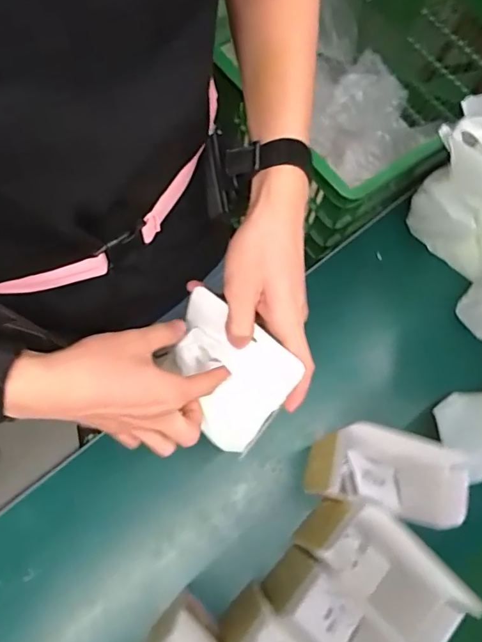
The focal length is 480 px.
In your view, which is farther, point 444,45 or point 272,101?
point 444,45

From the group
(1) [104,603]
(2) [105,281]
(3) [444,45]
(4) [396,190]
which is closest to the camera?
(2) [105,281]

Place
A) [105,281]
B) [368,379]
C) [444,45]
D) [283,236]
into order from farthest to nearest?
1. [444,45]
2. [368,379]
3. [105,281]
4. [283,236]

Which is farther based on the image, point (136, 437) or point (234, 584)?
point (234, 584)

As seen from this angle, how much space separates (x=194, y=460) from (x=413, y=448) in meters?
0.314

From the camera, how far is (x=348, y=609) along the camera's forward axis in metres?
0.584

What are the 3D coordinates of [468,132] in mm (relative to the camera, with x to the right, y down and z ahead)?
(258, -214, 573)

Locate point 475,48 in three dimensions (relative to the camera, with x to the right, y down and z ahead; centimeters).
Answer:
(42.0, -48.9, 91.0)

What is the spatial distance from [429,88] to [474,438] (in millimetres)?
814

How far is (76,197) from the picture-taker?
31.1cm

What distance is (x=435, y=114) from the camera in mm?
1061

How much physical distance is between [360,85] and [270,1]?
0.758 metres

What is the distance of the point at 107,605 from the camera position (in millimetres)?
584

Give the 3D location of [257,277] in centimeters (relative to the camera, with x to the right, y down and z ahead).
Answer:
(1.1, -3.3, 37.4)

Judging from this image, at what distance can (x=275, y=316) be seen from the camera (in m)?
0.378

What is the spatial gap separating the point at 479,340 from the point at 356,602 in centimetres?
39.8

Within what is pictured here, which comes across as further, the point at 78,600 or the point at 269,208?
the point at 78,600

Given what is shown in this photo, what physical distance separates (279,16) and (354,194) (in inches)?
13.52

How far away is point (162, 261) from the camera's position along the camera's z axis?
470 mm

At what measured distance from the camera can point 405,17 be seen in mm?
993

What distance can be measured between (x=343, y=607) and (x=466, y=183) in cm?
54.5

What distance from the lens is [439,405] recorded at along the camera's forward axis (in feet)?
2.050

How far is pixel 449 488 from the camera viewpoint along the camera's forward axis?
19.16 inches
